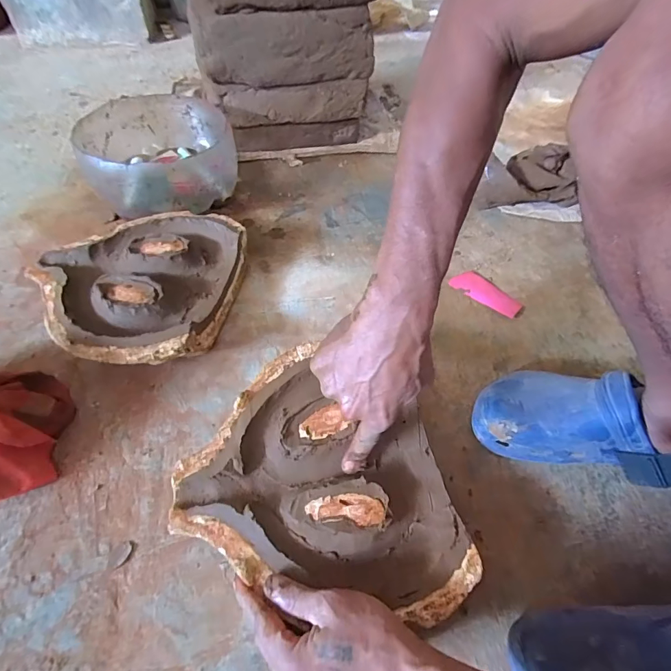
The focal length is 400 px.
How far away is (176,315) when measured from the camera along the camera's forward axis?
51.1cm

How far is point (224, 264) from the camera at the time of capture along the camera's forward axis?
575mm

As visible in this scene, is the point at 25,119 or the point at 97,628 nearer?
the point at 97,628

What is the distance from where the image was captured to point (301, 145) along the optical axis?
0.820 meters

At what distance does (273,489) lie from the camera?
388 millimetres

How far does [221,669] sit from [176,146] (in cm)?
80.6

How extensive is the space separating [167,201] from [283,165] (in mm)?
288

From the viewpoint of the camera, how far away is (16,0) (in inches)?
43.03

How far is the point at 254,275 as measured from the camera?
617 millimetres

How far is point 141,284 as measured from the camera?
0.515 metres

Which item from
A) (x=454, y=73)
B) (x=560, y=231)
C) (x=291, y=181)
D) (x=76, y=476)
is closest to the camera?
(x=454, y=73)

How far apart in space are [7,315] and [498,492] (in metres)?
0.666

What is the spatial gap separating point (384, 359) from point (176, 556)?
0.283 metres

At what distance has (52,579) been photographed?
1.204 ft

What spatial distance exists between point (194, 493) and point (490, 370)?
1.269 feet

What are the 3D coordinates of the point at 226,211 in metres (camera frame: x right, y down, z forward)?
(-0.191, -0.218, 0.705)

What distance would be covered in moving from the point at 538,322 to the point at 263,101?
0.608 m

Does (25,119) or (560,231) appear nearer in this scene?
(560,231)

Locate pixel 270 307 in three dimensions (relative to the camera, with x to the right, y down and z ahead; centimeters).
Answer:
(-9.5, -4.1, 58.2)

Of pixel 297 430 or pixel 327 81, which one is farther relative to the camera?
pixel 327 81

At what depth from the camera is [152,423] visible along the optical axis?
469 millimetres

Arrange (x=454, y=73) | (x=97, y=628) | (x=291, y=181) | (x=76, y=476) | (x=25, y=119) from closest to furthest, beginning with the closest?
1. (x=454, y=73)
2. (x=97, y=628)
3. (x=76, y=476)
4. (x=291, y=181)
5. (x=25, y=119)

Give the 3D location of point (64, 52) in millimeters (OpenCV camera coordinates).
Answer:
(-786, -820, 1171)
